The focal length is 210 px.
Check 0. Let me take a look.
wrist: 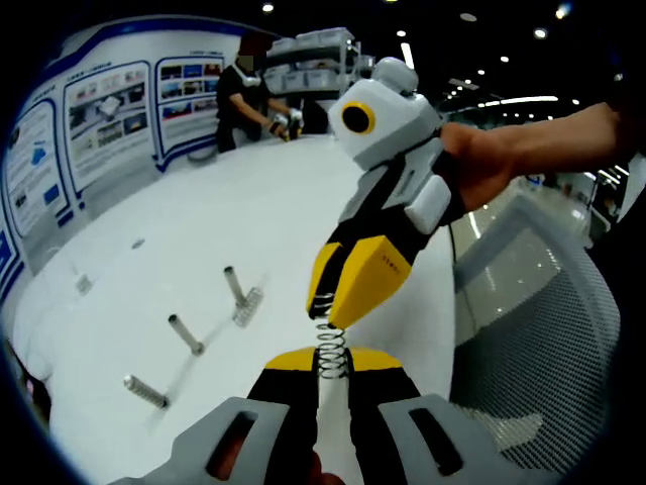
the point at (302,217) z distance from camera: 412 mm
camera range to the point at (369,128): 134 mm
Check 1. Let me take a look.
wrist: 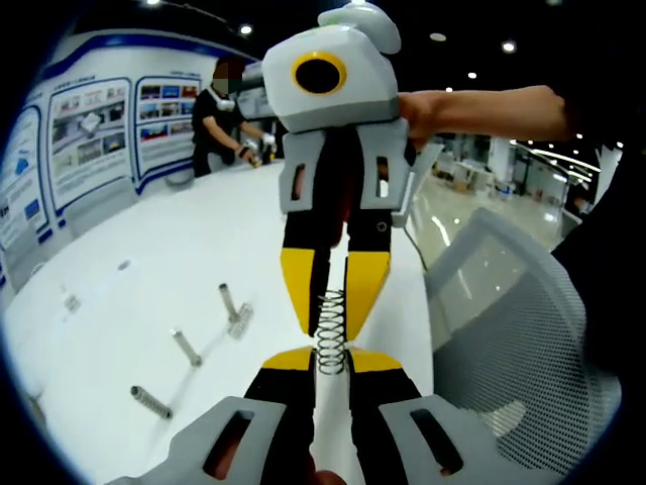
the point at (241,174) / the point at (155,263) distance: 909 mm
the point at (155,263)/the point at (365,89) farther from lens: The point at (155,263)
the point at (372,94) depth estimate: 90 mm
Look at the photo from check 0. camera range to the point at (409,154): 133 mm
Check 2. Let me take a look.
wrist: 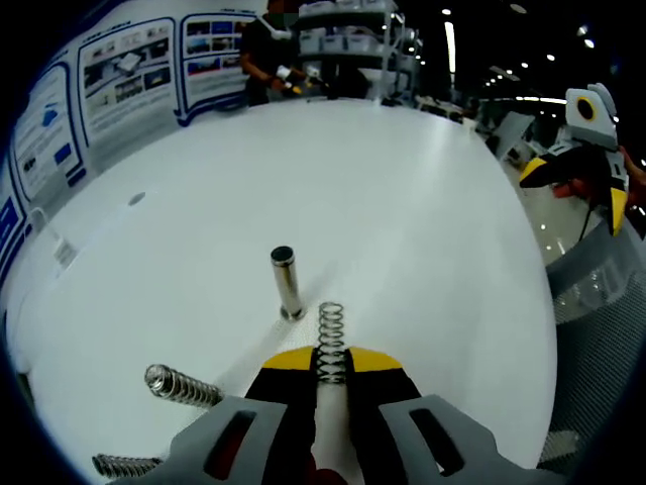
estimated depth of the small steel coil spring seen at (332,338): 126 mm
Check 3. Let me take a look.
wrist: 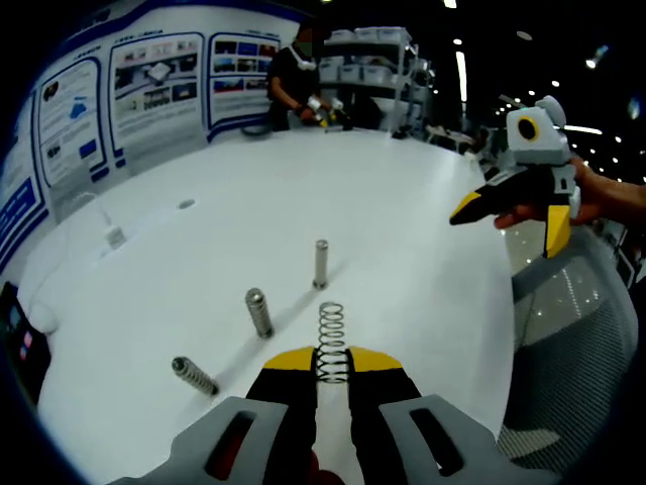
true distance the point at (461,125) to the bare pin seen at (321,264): 6204 mm
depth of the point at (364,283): 240 mm
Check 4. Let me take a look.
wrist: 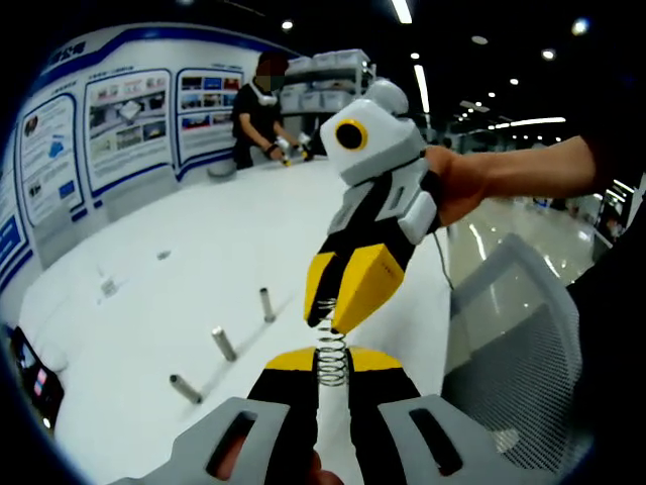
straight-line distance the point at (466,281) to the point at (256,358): 353 mm
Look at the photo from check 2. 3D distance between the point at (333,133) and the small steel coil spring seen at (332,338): 455 mm
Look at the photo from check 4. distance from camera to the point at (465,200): 175 mm
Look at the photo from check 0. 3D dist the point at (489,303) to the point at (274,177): 634 mm
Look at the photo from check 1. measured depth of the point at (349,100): 95 mm
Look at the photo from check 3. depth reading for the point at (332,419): 124 mm
